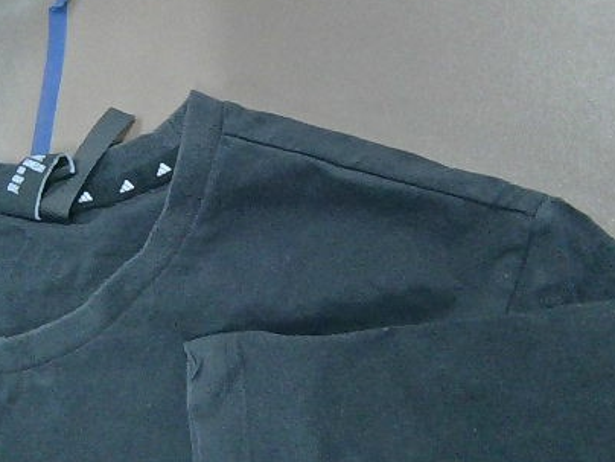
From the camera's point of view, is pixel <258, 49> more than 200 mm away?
Yes.
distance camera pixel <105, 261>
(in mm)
297
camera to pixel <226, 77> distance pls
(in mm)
307
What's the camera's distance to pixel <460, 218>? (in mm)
262
